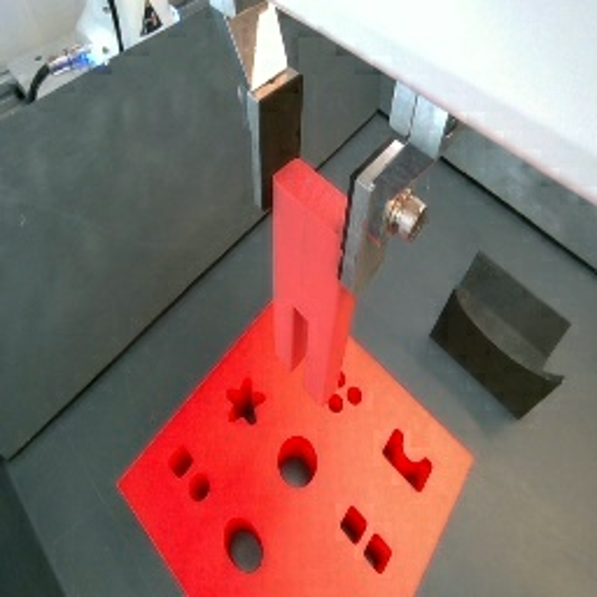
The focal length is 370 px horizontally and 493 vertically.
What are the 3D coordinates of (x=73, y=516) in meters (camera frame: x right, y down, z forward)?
(-0.209, 0.155, 0.346)

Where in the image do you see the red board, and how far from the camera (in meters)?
(304,455), 0.355 meters

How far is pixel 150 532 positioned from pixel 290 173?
26.0 centimetres

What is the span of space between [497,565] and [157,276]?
0.423 m

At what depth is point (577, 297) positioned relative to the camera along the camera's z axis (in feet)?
1.582

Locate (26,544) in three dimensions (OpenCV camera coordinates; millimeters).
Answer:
(-233, 161, 319)

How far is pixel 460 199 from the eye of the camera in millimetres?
554

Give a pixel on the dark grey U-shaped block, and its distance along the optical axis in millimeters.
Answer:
[500, 327], 451 millimeters

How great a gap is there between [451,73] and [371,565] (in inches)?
11.80

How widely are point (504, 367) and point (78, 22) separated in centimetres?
84.0

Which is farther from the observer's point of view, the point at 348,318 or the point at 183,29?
the point at 183,29

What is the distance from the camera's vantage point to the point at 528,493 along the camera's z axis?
1.223ft

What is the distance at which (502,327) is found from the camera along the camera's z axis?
451mm

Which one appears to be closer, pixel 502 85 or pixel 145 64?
pixel 502 85

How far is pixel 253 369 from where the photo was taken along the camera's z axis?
1.197ft

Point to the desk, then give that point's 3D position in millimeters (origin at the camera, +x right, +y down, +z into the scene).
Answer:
[525,502], at (239, 154, 368)

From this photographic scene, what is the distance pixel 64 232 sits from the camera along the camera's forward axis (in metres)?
0.376

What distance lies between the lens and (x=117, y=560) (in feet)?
1.088

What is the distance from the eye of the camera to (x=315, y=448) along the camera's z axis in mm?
333
